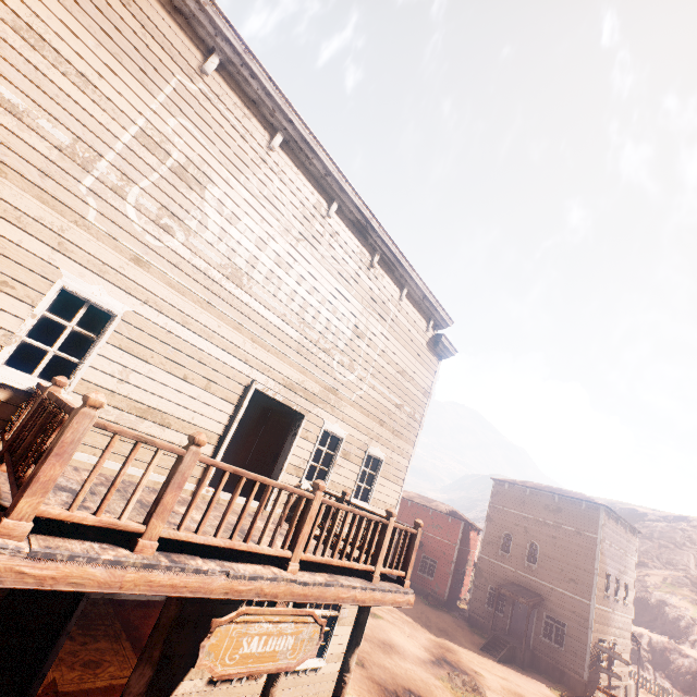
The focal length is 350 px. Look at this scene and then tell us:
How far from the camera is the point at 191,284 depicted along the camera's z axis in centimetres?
648

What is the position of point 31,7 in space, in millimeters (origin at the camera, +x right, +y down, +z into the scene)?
(-4416, -4749, 4848)

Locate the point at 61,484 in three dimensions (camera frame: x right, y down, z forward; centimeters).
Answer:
(-343, 162, 416)

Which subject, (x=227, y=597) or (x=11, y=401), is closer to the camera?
(x=227, y=597)

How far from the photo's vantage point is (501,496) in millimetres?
29297

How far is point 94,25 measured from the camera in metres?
5.38

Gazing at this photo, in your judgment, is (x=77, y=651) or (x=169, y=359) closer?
(x=169, y=359)

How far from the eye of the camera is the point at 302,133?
792 cm

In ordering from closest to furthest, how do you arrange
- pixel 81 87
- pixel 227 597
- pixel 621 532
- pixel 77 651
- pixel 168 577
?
pixel 168 577 → pixel 227 597 → pixel 81 87 → pixel 77 651 → pixel 621 532

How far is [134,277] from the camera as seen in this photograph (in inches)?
228

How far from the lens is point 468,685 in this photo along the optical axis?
1499 cm

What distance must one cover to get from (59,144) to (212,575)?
20.3ft

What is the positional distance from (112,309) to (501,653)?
28.4 m

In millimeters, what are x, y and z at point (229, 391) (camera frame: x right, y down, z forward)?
(-2418, 872, 7066)

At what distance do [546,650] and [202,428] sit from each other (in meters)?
28.6

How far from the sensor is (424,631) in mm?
21328

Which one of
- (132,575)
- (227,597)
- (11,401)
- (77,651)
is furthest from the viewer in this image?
(77,651)

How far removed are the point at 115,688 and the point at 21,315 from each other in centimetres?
748

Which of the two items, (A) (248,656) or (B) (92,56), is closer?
(A) (248,656)

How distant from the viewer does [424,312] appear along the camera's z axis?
12.3 meters

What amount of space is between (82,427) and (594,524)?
30648 millimetres

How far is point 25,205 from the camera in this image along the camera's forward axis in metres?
4.83

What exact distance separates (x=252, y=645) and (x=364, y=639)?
16.9 m
